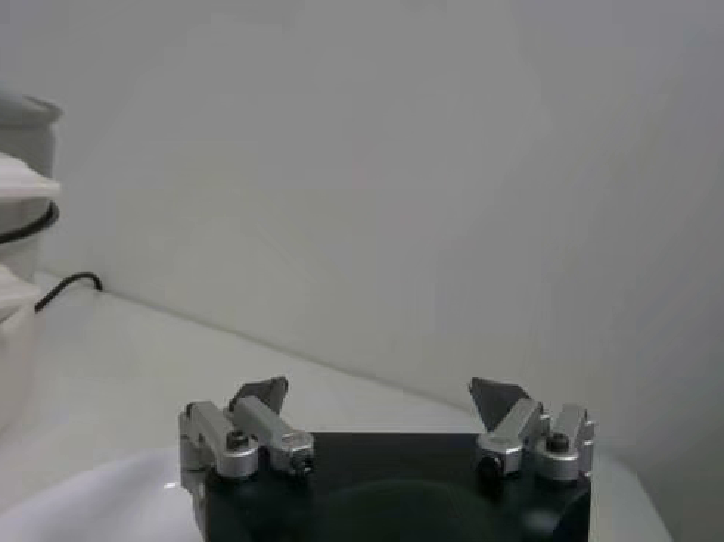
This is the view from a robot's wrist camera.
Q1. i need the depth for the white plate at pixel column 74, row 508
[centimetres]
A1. 26.8 cm

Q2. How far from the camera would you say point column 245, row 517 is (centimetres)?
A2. 12.3 cm

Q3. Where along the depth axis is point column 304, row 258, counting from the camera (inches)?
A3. 20.7 in

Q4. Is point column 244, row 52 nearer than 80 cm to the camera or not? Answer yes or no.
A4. yes

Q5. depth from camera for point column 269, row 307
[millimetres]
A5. 546 mm

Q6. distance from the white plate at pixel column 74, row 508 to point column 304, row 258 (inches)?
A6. 12.3 in

